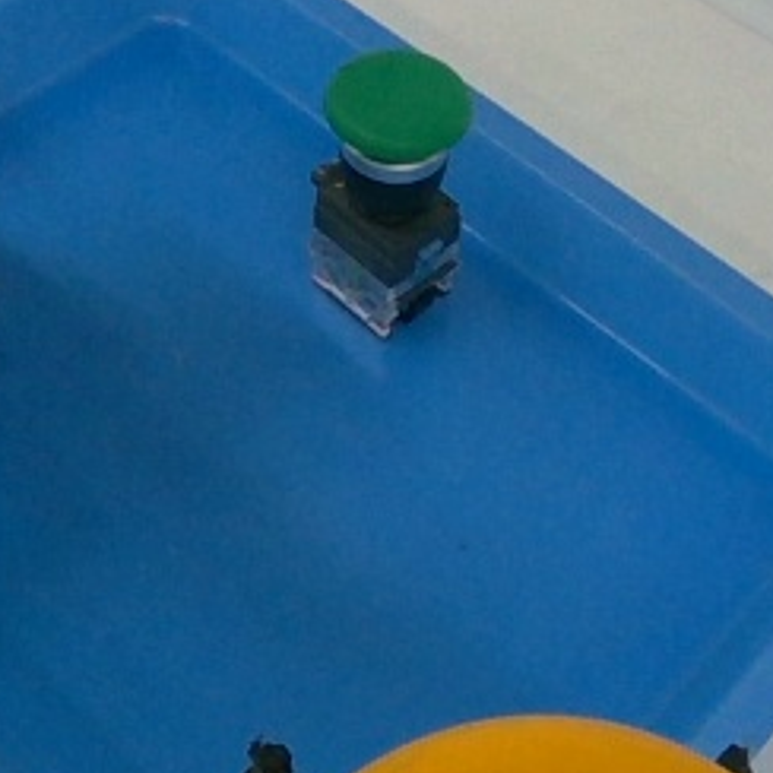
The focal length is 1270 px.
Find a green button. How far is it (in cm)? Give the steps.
Pixel: (400, 109)
Edge pixels: (327, 107), (470, 107)
Size in pixels = 470 - 327 = 143 px
Physical size ~ 3.6 cm
Depth = focal length * physical size / size in pixels = 1270 * 3.6 / 143 = 32.0 cm
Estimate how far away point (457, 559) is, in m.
0.341
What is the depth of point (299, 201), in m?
0.401
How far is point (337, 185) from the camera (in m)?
0.349
